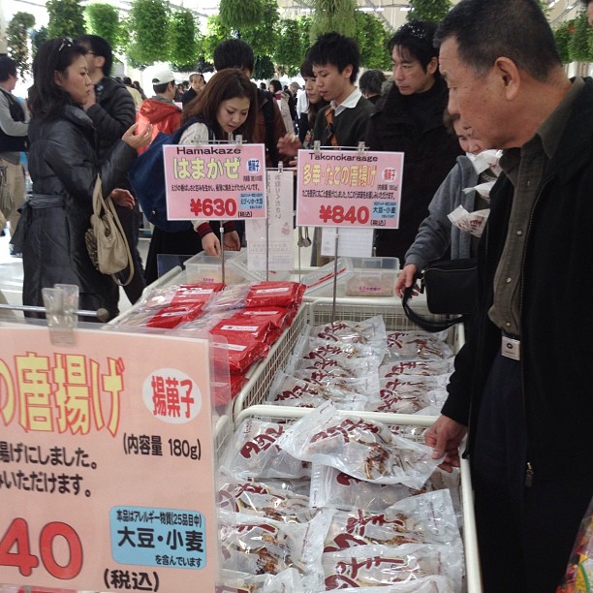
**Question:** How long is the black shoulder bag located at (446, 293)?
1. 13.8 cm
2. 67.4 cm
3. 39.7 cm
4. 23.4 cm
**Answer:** 4.

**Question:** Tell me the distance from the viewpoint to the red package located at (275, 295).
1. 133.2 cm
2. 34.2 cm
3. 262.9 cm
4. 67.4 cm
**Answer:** 3.

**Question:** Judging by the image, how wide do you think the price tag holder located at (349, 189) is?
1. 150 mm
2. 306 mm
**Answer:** 2.

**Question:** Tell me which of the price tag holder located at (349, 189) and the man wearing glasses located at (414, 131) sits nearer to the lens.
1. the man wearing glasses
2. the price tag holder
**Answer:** 2.

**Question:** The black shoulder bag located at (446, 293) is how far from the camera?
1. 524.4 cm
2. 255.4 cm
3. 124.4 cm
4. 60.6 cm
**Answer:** 2.

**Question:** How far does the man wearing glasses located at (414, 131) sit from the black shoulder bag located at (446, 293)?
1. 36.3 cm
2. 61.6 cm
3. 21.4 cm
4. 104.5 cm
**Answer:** 4.

